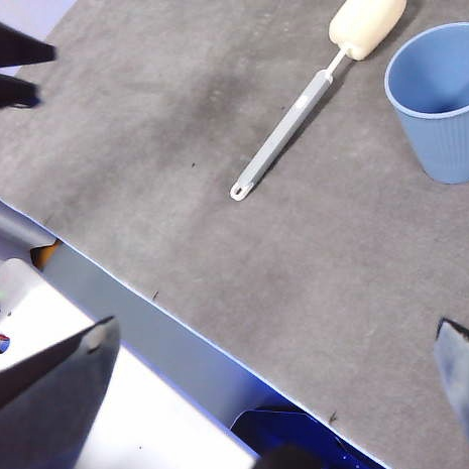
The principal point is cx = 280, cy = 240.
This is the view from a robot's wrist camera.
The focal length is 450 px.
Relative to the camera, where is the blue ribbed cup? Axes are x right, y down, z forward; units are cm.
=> (12.7, -12.5, 35.1)
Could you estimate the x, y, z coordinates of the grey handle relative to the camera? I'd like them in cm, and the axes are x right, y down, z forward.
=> (4.4, -16.5, 46.9)
